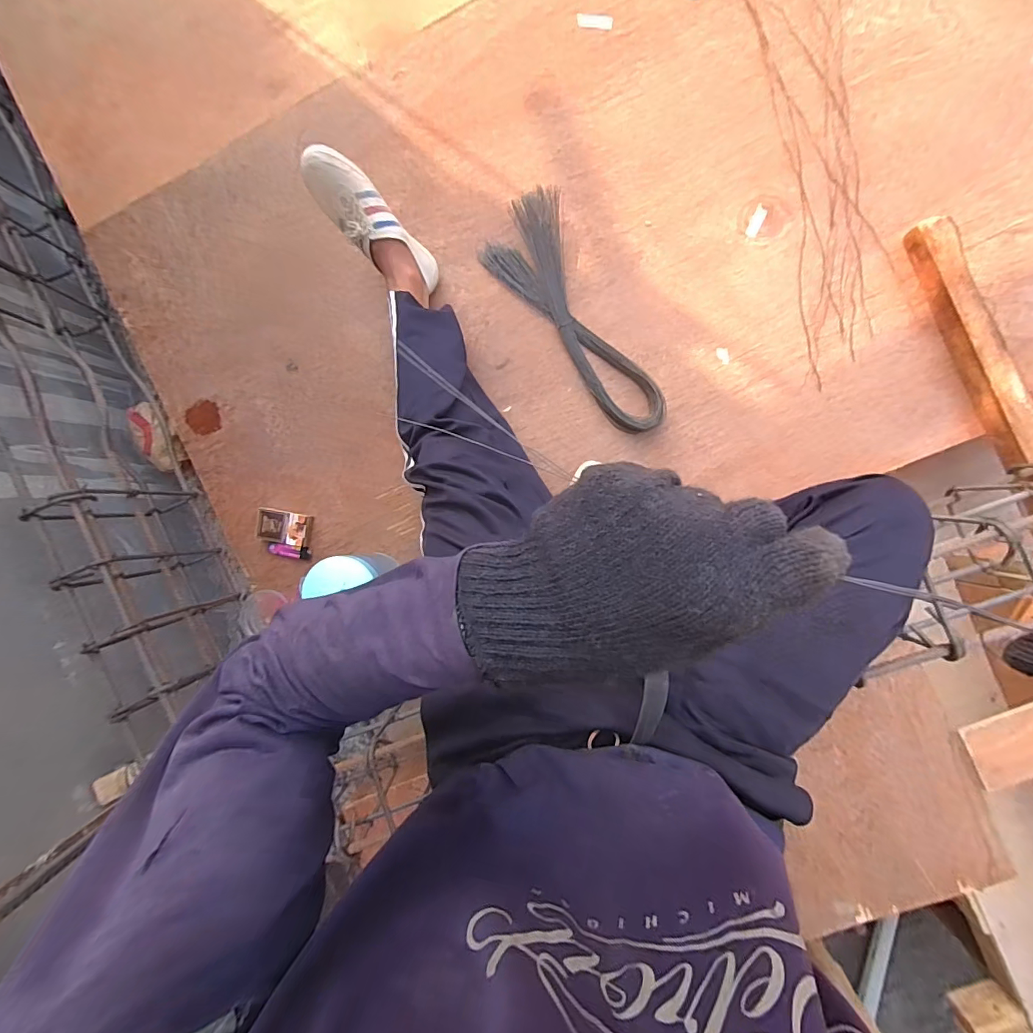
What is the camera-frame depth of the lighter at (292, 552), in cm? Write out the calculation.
Edge pixels: (267, 548), (312, 555)
True size across the view ≈ 8.3 cm
Size in the image = √((312 − 267)² + (555 − 548)²) = 46 px
Focal length ≈ 470 px
Depth = focal length × true size / size in the image = 470 × 8.3 / 46 = 84.8 cm
